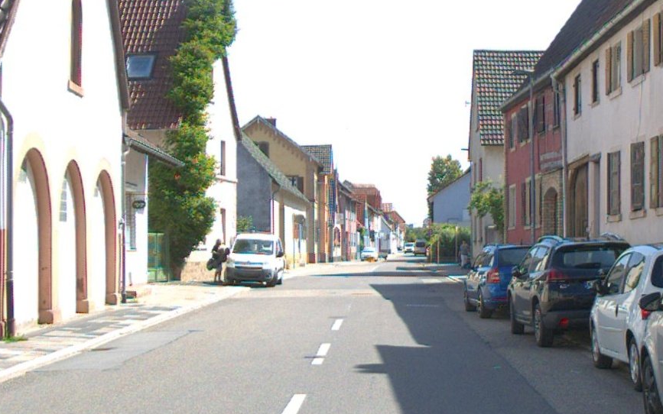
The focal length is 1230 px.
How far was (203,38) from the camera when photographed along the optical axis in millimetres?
46753

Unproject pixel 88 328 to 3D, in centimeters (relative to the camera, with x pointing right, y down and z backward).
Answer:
(-439, 209, -2244)

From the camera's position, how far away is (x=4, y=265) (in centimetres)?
1939

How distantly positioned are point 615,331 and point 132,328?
11.0 metres

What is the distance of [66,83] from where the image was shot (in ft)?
78.5

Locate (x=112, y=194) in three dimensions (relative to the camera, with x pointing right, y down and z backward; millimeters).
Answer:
(-5135, -280, -29219)

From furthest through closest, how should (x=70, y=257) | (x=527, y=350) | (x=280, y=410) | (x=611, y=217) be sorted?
1. (x=611, y=217)
2. (x=70, y=257)
3. (x=527, y=350)
4. (x=280, y=410)

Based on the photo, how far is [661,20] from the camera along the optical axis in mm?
24720

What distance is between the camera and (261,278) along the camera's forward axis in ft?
140

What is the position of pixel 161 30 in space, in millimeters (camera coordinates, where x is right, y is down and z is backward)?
(-6510, -6429, -47857)

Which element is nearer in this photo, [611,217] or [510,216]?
[611,217]

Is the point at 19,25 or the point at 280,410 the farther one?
the point at 19,25

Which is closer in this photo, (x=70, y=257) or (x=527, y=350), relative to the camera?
(x=527, y=350)

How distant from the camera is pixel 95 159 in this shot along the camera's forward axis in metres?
27.0

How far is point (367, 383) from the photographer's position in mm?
13195

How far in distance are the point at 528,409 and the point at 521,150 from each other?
32148 millimetres

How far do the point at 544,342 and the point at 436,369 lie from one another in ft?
11.0

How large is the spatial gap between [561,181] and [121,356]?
66.6 ft

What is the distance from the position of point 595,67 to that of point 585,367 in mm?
17423

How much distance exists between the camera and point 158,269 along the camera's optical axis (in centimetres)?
4244

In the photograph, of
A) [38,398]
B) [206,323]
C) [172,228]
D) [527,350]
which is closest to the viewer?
[38,398]

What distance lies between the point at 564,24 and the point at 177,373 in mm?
35581

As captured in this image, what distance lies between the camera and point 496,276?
78.7 ft
